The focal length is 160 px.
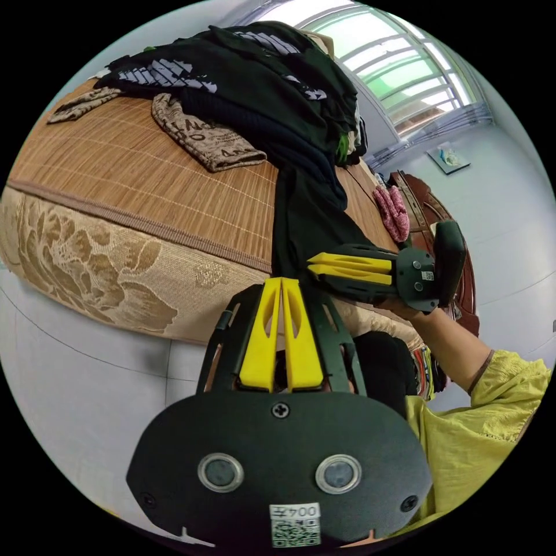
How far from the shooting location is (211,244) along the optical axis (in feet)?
0.825

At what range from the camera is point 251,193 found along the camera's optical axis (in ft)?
1.117

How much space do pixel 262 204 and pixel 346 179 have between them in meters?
0.911

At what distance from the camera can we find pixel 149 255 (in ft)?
0.641

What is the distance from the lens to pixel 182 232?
0.224 m

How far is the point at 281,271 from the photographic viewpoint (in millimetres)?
317

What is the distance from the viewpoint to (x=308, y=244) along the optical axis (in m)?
0.401

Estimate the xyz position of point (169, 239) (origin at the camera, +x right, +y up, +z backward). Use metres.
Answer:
(-0.167, 0.067, -0.211)

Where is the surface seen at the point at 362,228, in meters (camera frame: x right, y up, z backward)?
(0.457, 0.302, -0.802)

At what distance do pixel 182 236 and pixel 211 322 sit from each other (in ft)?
0.556

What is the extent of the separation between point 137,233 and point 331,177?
0.639 metres

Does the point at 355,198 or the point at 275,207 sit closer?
the point at 275,207

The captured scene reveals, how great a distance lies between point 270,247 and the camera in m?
0.328

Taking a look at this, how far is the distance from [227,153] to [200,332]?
0.422 metres

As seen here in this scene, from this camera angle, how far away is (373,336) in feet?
1.891

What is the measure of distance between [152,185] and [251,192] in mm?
214

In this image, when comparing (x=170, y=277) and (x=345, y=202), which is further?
(x=345, y=202)

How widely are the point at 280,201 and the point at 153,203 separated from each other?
289 millimetres

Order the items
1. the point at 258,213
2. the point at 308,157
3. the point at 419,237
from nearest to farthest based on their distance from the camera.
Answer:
the point at 258,213
the point at 308,157
the point at 419,237

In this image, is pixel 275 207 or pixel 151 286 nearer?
pixel 151 286

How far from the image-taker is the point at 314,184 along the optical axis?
49.0cm

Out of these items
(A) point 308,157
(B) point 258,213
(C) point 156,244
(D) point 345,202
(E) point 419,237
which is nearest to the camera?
(C) point 156,244

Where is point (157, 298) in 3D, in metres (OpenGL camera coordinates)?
(-0.205, -0.025, -0.227)
